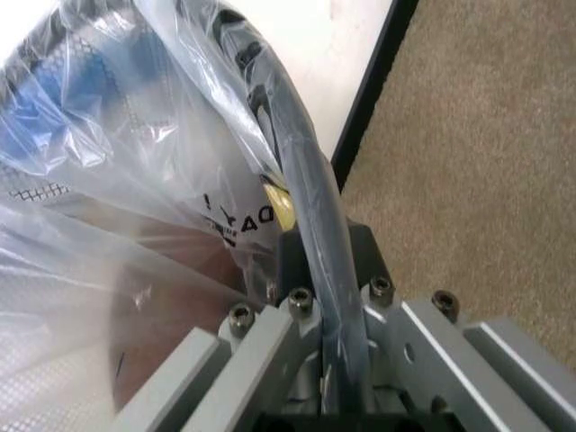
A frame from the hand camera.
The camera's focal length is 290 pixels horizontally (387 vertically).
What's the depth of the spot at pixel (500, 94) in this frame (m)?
0.388m.

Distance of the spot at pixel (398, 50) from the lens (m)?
0.519m.

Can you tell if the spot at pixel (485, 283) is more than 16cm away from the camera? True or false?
True.

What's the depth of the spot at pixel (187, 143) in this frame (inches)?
6.3in.

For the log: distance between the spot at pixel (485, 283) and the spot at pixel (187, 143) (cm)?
38.4cm.

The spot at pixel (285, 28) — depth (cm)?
41.5cm.

